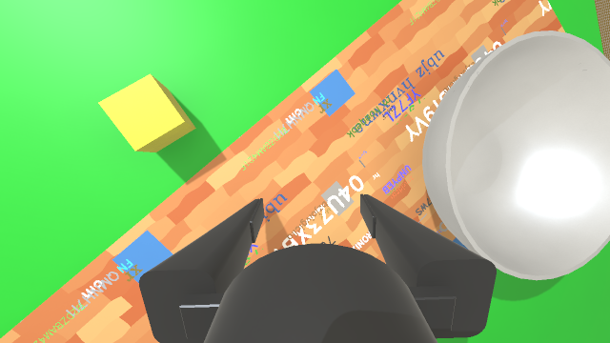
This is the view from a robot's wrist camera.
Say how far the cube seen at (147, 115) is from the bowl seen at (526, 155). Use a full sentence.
The estimated distance from the bowl seen at (526, 155) to the cube seen at (147, 115) is 29.8cm.
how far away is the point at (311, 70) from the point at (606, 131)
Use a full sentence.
The straight-line distance between the point at (606, 131) and the point at (311, 70) is 22.7cm.
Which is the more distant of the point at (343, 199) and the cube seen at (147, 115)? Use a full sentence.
From the camera's viewpoint, the farther of the point at (343, 199) and the cube seen at (147, 115) is the point at (343, 199).
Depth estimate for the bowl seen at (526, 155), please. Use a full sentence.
The distance between the camera and the bowl seen at (526, 155) comes out to 22.3cm.
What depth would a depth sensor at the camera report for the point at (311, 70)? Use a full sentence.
The point at (311, 70) has a depth from the camera of 19.2cm.
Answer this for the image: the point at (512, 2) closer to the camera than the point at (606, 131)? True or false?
false
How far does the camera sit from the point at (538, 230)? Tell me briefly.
The point at (538, 230) is at a depth of 20.2cm.
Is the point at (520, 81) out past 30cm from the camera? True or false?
false
